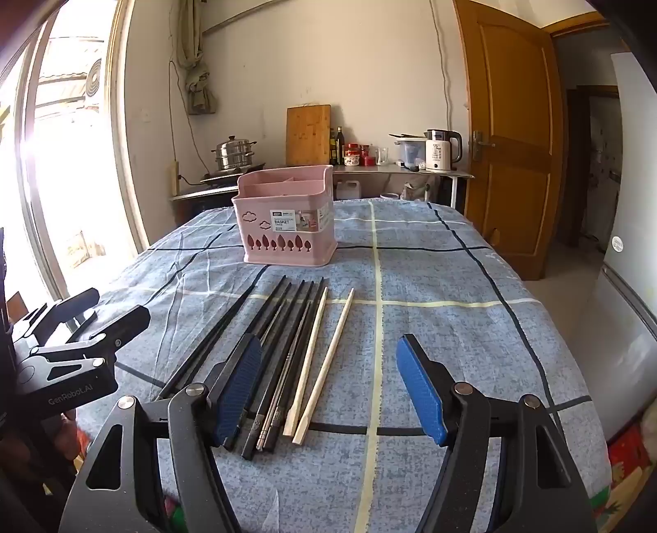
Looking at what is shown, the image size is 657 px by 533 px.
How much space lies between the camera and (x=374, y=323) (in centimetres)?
25.9

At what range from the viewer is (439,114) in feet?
4.434

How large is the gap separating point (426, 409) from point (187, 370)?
0.742ft

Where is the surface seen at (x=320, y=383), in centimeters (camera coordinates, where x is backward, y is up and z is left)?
(-19.6, -8.9, 0.5)

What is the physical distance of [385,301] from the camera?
0.290m

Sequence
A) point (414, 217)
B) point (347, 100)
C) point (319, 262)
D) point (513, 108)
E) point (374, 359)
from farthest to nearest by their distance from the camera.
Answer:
point (347, 100), point (513, 108), point (414, 217), point (319, 262), point (374, 359)

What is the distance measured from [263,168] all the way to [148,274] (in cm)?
152.7

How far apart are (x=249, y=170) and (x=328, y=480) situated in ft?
5.048

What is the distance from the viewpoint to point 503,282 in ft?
0.959

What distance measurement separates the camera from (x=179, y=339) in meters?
0.249

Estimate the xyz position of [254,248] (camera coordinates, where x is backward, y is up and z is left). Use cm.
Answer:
(-40.1, 4.4, 11.8)

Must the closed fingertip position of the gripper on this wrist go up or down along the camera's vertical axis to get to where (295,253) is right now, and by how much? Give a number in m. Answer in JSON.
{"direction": "up", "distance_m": 0.070}

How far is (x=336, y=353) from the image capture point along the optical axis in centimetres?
22.8

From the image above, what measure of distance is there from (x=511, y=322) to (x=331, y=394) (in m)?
0.214

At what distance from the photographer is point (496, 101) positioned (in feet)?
3.115

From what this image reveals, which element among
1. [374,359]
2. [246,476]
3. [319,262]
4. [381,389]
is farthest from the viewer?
[319,262]

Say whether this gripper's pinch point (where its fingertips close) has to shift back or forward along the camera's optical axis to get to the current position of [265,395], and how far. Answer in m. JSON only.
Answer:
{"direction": "forward", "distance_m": 0.059}

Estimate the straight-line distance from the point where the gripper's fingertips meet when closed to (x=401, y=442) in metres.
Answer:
0.097

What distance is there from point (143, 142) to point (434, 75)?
1936 millimetres

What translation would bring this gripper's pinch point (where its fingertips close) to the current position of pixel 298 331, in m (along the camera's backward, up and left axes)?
(-0.127, -0.022, 0.031)

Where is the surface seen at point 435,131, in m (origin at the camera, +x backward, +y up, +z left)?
(-1.083, 0.757, -0.568)

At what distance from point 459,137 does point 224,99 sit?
1.647 meters

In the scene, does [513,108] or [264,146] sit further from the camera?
[264,146]

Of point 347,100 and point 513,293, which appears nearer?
point 513,293

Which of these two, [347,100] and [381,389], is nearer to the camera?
[381,389]

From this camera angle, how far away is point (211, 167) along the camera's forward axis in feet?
5.685

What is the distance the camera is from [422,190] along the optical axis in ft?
4.988
